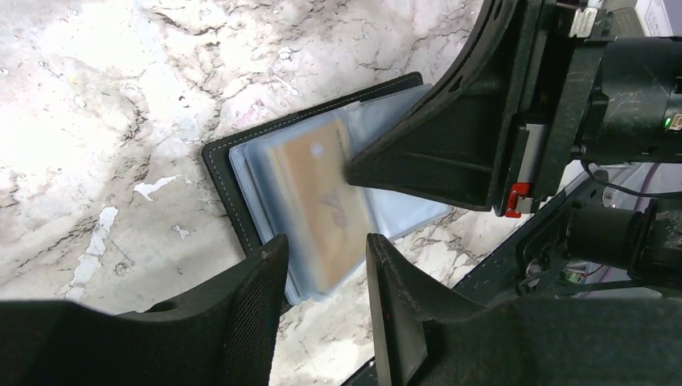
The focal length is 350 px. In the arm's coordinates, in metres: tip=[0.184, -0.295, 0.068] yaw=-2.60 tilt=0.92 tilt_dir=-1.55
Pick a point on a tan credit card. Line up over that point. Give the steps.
Tan credit card: at (332, 209)
Spot straight below the gripper: (286, 225)
Error right in the picture ≈ 0.030 m
Error up in the picture ≈ 0.005 m
Picture right, in the arm's axes = (cos(yaw), sin(yaw)) = (cos(-2.60), sin(-2.60)) = (-0.857, -0.516)
Picture up, in the arm's axes = (-sin(yaw), cos(yaw)) = (0.516, -0.857)
Move = error right × picture right + error up × picture up = 0.030 × (-0.857, -0.516) + 0.005 × (0.516, -0.857) = (-0.023, -0.020) m
New position = tip + move = (0.184, -0.295) + (-0.023, -0.020) = (0.161, -0.315) m
Distance to move = √((-0.023)² + (-0.020)²) = 0.030 m
Lined up before the move (within 0.02 m)? 0.030 ≥ 0.02, so no
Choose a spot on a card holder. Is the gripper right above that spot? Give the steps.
Card holder: at (216, 150)
Spot straight below the gripper: (286, 225)
Error right in the picture ≈ -0.032 m
Error up in the picture ≈ 0.039 m
Picture right, in the arm's axes = (cos(yaw), sin(yaw)) = (cos(-2.60), sin(-2.60)) = (-0.857, -0.516)
Picture up, in the arm's axes = (-sin(yaw), cos(yaw)) = (0.516, -0.857)
Move = error right × picture right + error up × picture up = -0.032 × (-0.857, -0.516) + 0.039 × (0.516, -0.857) = (0.048, -0.017) m
New position = tip + move = (0.184, -0.295) + (0.048, -0.017) = (0.232, -0.312) m
Distance to move = √(0.048² + (-0.017)²) = 0.051 m
Lined up (within 0.02 m)? 0.051 ≥ 0.02, so no
